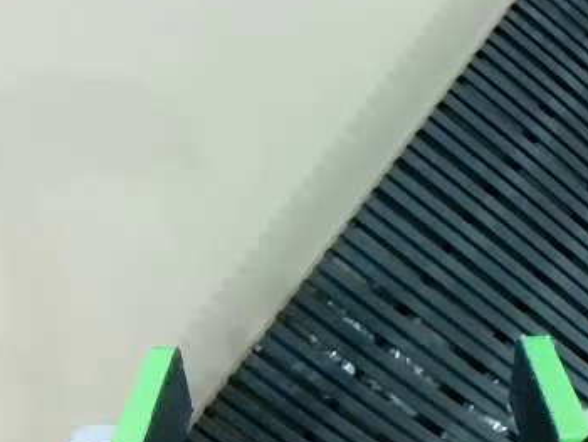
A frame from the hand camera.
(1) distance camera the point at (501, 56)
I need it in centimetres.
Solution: approximately 25.1 centimetres
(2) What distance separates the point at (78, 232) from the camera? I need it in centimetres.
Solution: approximately 25.1 centimetres
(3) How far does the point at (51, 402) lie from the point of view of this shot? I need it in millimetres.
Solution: approximately 243 millimetres
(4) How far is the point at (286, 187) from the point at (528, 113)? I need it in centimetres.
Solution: approximately 11.2 centimetres
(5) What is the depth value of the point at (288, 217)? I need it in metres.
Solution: approximately 0.258 metres
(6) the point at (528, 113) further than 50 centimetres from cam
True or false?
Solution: false
